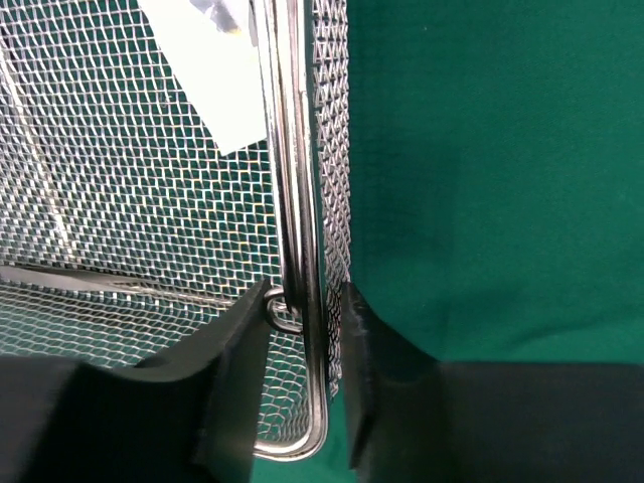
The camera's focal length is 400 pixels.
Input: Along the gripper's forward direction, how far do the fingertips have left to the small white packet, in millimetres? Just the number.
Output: 74
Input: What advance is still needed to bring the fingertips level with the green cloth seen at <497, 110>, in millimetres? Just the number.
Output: 42
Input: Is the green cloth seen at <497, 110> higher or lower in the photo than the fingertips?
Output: Higher.
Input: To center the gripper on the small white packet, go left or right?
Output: left
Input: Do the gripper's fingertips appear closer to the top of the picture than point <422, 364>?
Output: Yes.
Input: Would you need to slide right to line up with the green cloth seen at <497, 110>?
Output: Yes.
